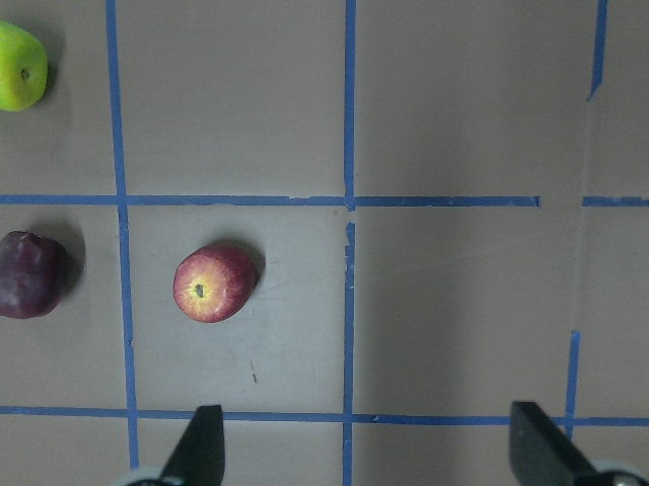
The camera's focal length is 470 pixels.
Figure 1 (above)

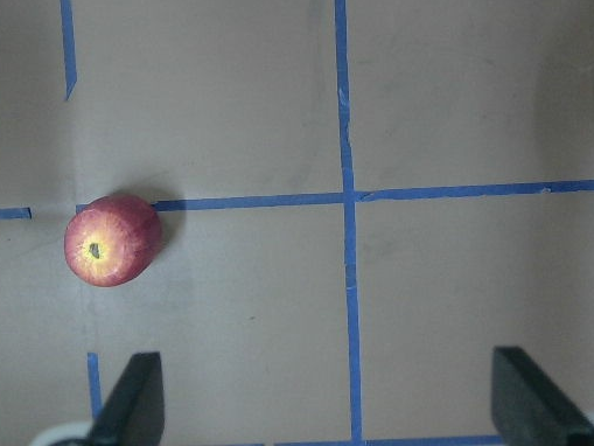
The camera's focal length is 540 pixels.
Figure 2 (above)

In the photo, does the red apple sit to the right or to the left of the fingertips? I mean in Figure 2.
left
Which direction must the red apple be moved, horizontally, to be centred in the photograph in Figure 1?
right
